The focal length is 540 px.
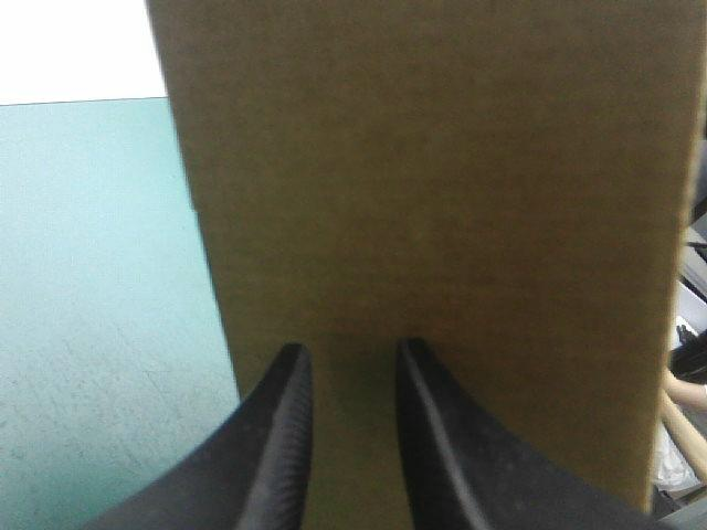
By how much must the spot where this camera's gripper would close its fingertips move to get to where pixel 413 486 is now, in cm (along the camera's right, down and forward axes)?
(1.0, 1.4, -2.0)

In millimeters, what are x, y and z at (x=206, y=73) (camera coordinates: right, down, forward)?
(-31, -36, 121)

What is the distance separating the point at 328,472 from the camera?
0.150m

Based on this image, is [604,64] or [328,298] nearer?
[604,64]

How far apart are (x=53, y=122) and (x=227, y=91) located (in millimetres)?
602

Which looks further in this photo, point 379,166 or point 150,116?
point 150,116

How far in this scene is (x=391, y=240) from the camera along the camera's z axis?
119 mm

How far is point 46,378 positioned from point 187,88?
39.8cm

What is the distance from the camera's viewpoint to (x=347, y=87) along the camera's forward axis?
0.362ft

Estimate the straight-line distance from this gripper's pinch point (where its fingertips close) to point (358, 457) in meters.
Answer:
0.036

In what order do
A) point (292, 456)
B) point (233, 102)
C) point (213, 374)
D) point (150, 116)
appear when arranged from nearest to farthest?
point (292, 456) < point (233, 102) < point (213, 374) < point (150, 116)

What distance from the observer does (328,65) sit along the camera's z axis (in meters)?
0.110

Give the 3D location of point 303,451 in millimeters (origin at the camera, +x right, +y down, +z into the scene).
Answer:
(-8, 38, 99)

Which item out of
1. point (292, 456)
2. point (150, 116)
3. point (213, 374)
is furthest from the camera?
point (150, 116)

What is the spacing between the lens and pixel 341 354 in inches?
5.29

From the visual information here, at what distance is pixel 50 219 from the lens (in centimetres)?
53.5

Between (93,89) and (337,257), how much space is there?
0.710 m

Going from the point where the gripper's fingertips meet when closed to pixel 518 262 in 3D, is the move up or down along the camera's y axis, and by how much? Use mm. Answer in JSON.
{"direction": "up", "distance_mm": 27}

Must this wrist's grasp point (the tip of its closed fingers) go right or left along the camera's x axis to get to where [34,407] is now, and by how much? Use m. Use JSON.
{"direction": "left", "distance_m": 0.238}

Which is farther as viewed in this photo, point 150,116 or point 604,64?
point 150,116

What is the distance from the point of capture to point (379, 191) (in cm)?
11.6

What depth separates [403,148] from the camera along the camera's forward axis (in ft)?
0.363

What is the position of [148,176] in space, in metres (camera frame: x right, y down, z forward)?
(-0.242, -0.075, 0.664)

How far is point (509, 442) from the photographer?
0.253 ft

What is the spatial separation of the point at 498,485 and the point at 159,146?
71.8 centimetres

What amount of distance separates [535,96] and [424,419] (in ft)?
0.196
